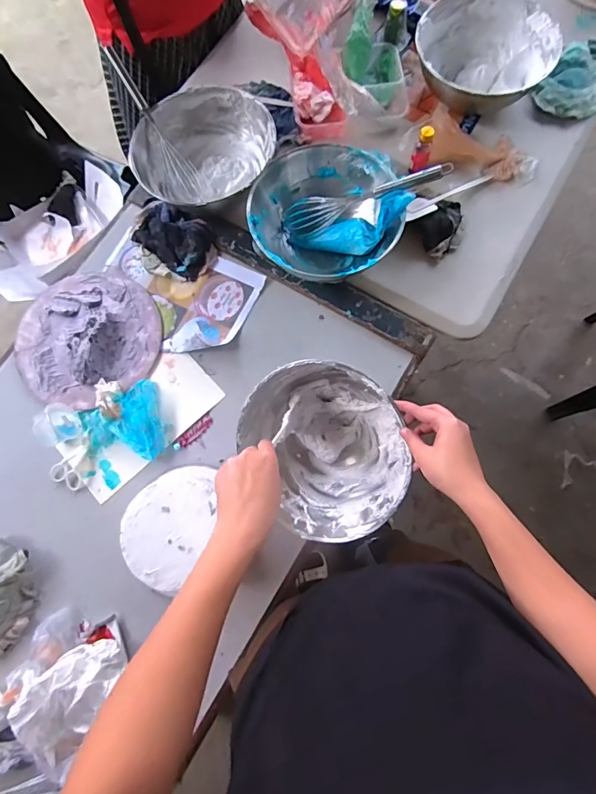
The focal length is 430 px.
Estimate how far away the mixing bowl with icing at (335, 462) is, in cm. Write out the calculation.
Endpoints: (326, 360), (326, 543)
Actual span: about 25.9 cm
Span in pixels = 543 - 360 = 183 px
Depth = focal length * actual span / span in pixels = 430 * 25.9 / 183 = 60.9 cm
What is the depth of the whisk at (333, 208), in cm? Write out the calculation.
Endpoints: (284, 213), (452, 170)
Actual span: about 27.5 cm
Span in pixels = sqrt((452 - 284)^2 + (213 - 170)^2) = 173 px
Depth = focal length * actual span / span in pixels = 430 * 27.5 / 173 = 68.4 cm
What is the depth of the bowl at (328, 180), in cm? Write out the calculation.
Endpoints: (246, 213), (405, 213)
Actual span: about 25.7 cm
Span in pixels = 405 - 246 = 159 px
Depth = focal length * actual span / span in pixels = 430 * 25.7 / 159 = 69.5 cm
